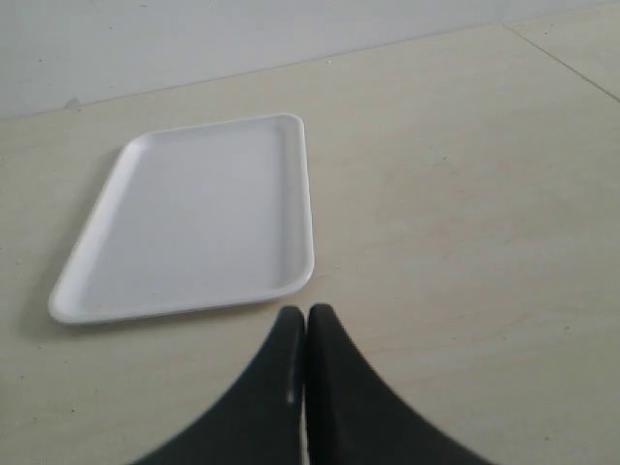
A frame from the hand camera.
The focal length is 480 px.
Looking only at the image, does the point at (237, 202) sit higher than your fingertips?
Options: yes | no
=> yes
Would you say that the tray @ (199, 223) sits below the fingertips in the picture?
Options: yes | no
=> no
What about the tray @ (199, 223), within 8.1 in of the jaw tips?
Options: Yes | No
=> No
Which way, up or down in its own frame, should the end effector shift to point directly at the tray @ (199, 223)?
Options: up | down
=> down
